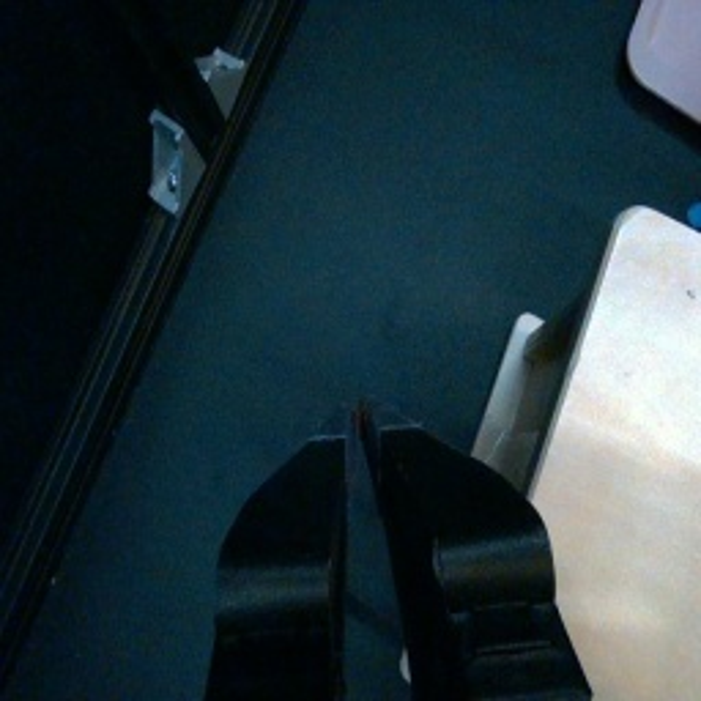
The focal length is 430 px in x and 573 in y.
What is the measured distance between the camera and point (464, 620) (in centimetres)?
7.0

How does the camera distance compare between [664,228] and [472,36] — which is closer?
[664,228]

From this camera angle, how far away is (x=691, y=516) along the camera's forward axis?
0.110 meters

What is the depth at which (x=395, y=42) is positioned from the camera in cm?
28.4

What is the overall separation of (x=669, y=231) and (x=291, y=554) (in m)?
0.120

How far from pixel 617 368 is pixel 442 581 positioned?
76 millimetres

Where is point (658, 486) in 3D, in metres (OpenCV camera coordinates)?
(0.081, 0.026, 0.111)

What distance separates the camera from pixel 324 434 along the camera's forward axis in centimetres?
11.8

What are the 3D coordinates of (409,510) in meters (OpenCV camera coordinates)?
(0.013, 0.025, 0.092)

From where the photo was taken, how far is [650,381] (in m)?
0.114

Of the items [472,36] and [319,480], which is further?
[472,36]

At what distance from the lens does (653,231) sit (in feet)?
0.385

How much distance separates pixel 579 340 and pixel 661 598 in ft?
0.174

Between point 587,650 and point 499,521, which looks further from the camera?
point 587,650

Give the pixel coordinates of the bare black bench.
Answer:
[329,223]

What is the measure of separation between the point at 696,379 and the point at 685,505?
25 mm

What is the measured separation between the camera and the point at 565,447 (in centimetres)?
11.3

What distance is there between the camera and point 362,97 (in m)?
0.283
